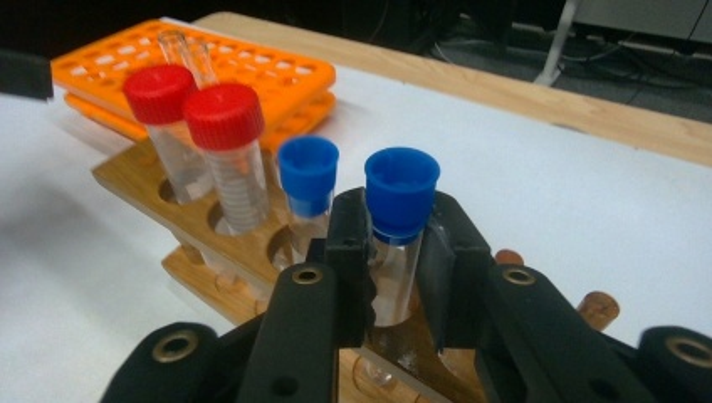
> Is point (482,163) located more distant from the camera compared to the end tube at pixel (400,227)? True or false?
true
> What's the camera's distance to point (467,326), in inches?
3.0 inches
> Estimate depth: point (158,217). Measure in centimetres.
13.6 centimetres
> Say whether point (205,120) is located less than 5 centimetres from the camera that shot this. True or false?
false
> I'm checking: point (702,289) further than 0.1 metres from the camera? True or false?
true
